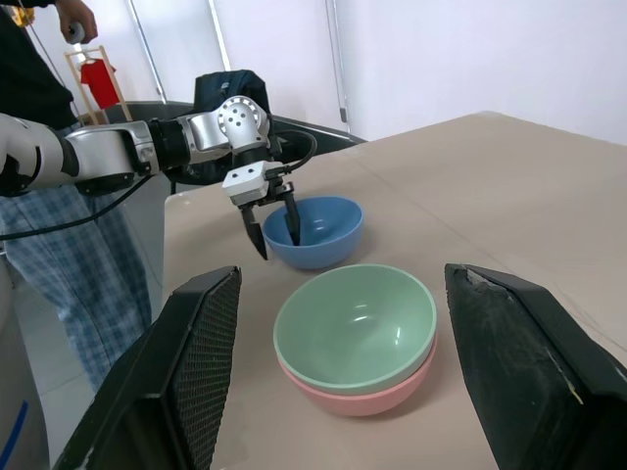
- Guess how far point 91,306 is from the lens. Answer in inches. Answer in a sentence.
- The distance between the lens and point 91,306 is 33.2 inches.
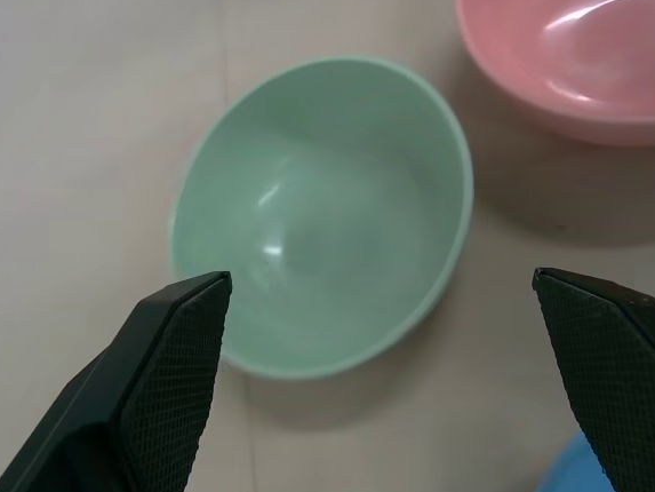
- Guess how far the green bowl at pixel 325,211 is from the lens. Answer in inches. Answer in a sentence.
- The distance between the lens and the green bowl at pixel 325,211 is 9.3 inches.
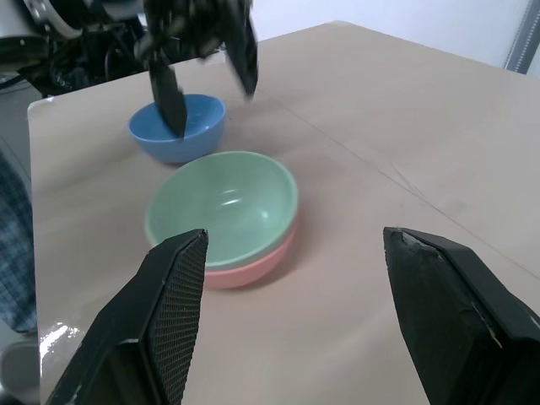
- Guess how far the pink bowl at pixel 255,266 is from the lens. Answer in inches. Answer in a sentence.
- The distance between the lens and the pink bowl at pixel 255,266 is 10.2 inches.
